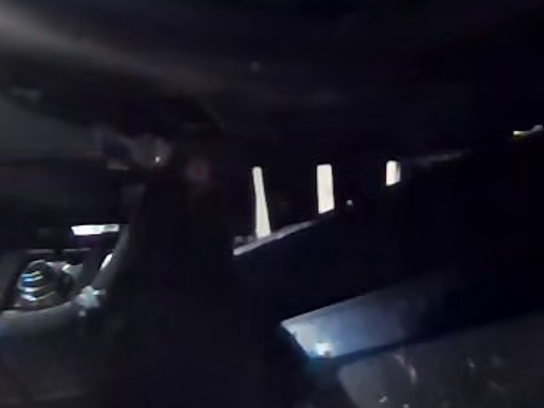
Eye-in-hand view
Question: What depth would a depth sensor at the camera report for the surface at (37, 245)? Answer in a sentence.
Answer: The surface at (37, 245) sits about 70 millimeters away.

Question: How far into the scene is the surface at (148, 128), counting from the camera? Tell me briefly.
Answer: Maybe 66 millimeters.

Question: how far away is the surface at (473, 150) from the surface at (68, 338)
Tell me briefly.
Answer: Approximately 66 millimeters.

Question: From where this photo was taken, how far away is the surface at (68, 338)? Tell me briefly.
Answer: 60 millimeters, roughly.

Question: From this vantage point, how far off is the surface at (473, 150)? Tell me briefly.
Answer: Around 72 millimeters.

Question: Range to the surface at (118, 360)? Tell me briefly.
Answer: Roughly 62 millimeters from the viewpoint.

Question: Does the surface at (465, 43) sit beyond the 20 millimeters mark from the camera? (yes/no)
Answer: Yes.

